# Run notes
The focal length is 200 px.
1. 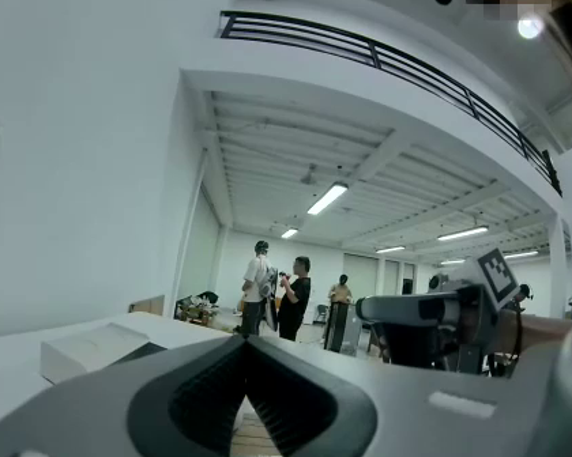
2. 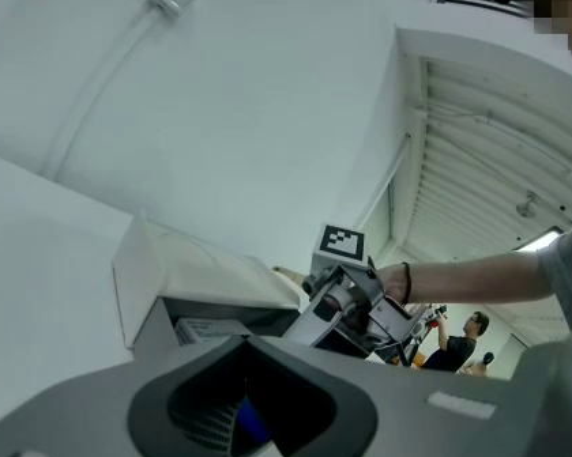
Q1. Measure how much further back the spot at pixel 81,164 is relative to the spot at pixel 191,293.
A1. about 15.9 cm

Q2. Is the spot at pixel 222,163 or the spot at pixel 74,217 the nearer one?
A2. the spot at pixel 74,217

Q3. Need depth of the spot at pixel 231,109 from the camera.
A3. about 54.3 cm

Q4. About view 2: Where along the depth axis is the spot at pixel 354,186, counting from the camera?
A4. about 148.4 cm

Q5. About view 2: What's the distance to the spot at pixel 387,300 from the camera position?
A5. about 24.1 cm

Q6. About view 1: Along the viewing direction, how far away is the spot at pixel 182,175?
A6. about 169.7 cm

